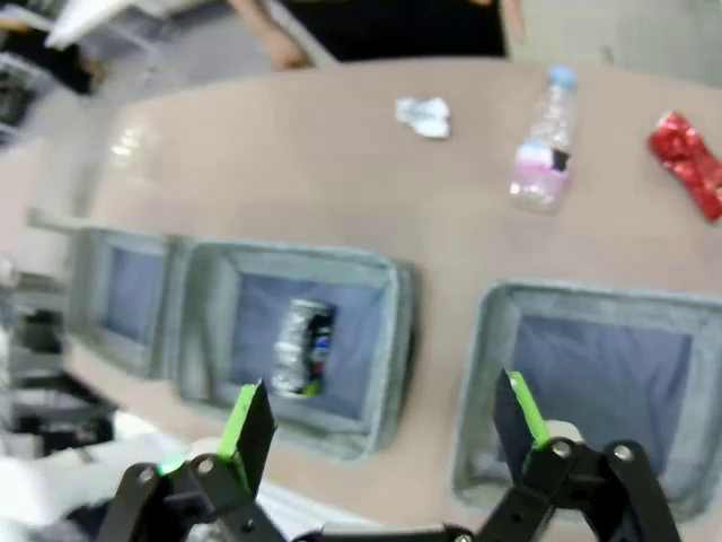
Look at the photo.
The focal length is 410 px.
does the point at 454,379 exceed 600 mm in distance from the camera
No
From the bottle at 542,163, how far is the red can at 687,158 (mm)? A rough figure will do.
It's about 172 mm.
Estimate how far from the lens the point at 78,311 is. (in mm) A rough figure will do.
665 mm, roughly.
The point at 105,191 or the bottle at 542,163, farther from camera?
The point at 105,191 is the farther one.
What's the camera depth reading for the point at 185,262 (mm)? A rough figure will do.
The point at 185,262 sits about 496 mm away.
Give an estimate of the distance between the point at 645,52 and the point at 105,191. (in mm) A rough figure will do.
About 1762 mm, straight-line.
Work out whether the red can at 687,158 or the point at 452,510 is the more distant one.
I think the point at 452,510.
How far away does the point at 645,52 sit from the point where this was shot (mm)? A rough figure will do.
1096 mm or so.
